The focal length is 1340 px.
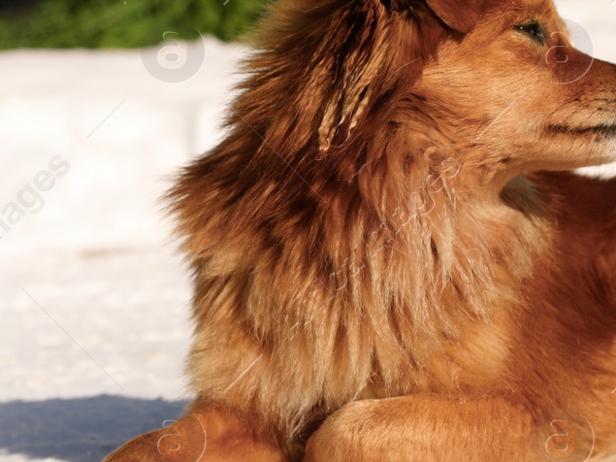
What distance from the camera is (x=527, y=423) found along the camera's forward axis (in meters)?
3.77

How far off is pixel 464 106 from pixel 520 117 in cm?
17

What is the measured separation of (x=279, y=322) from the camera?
149 inches

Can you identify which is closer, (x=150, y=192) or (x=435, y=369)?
(x=435, y=369)

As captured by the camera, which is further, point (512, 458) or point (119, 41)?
point (119, 41)

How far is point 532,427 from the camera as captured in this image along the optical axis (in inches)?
149

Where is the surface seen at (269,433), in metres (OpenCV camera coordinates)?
(-0.11, 0.58, 3.87)

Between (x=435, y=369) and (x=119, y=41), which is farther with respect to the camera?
(x=119, y=41)

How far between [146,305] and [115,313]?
0.21 metres

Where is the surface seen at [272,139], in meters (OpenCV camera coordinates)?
(-0.10, -0.26, 3.83)

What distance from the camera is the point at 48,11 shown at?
41.8 ft

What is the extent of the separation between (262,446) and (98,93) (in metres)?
6.28

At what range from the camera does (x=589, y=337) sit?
408 cm

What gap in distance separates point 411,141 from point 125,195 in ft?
17.7

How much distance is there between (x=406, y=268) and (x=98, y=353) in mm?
2764

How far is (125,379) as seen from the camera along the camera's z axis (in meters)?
5.69

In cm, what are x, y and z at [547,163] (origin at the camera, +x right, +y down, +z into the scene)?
(70, -20, 390)

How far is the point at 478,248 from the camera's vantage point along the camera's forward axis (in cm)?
387

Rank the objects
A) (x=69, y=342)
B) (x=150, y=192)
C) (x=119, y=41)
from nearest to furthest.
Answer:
1. (x=69, y=342)
2. (x=150, y=192)
3. (x=119, y=41)

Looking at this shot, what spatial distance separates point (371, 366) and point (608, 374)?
0.80 m

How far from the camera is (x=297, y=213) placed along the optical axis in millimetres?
3781

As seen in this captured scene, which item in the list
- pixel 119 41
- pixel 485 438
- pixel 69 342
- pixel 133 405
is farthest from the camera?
pixel 119 41

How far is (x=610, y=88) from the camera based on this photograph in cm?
386
